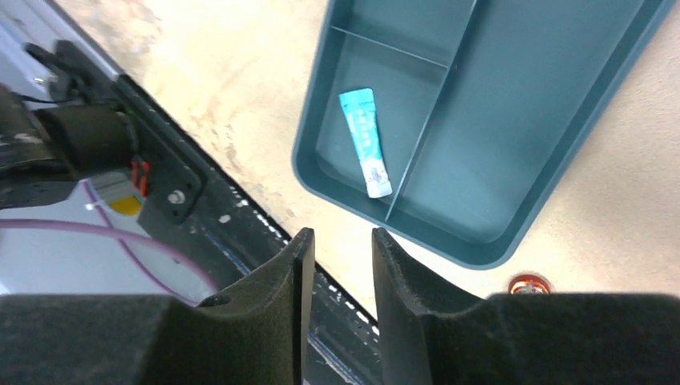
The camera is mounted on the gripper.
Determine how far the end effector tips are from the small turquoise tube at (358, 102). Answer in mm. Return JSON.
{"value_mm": 118}
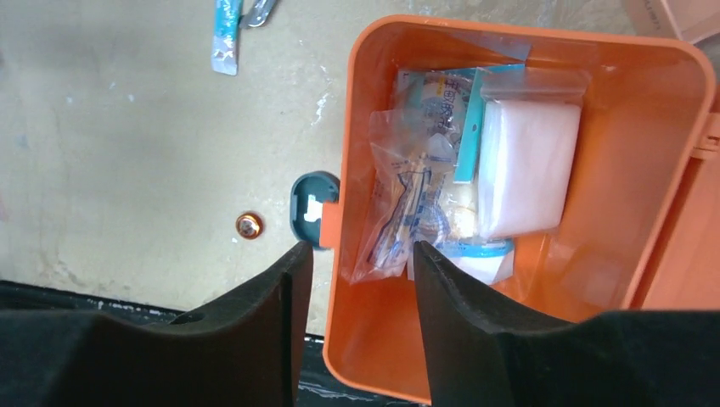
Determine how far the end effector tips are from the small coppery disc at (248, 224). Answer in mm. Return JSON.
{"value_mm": 234}
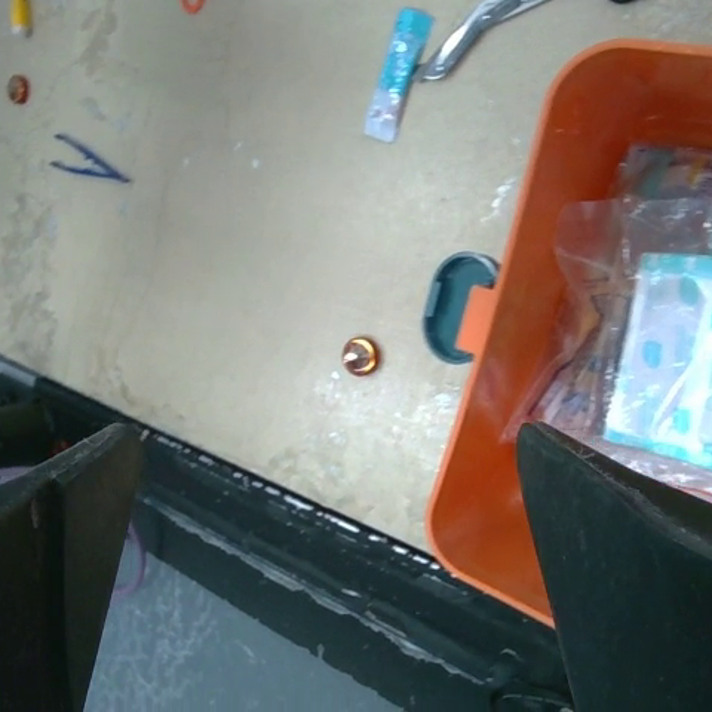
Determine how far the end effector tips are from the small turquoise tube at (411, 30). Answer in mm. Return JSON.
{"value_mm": 326}
